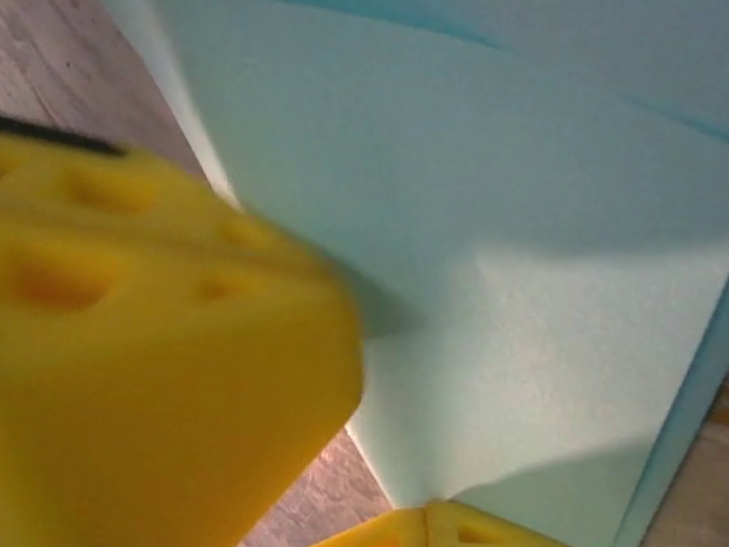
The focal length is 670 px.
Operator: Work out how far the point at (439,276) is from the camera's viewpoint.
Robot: Approx. 7.5 cm.
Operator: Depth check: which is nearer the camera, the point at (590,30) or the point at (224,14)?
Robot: The point at (590,30).
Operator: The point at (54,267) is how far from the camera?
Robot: Approx. 6.3 cm.
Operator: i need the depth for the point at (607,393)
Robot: Approx. 6.4 cm.
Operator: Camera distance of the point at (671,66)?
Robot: Approx. 4.9 cm.
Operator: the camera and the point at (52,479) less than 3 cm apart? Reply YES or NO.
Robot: NO.
